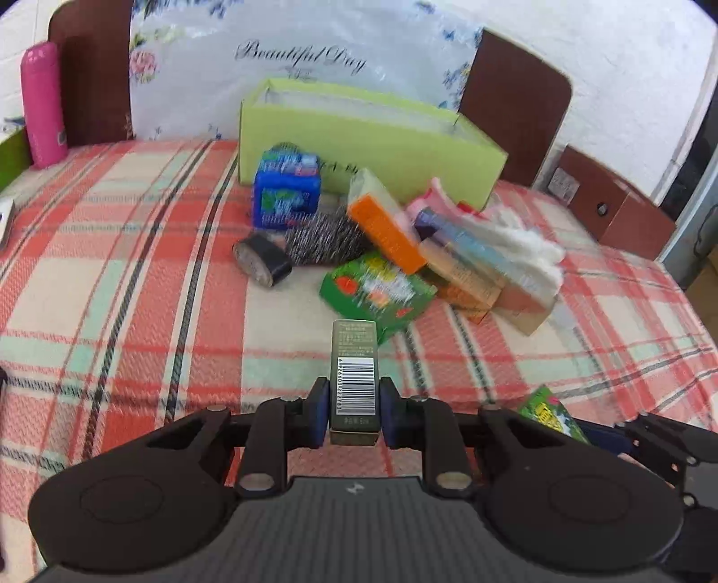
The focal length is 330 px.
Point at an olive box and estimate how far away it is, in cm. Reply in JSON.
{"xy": [354, 380], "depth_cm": 14.1}
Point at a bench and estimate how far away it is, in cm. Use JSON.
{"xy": [112, 277], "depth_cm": 20.7}
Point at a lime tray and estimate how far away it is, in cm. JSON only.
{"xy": [373, 139], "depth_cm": 29.0}
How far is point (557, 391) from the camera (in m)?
0.232
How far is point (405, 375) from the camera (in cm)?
21.2
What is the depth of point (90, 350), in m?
0.166
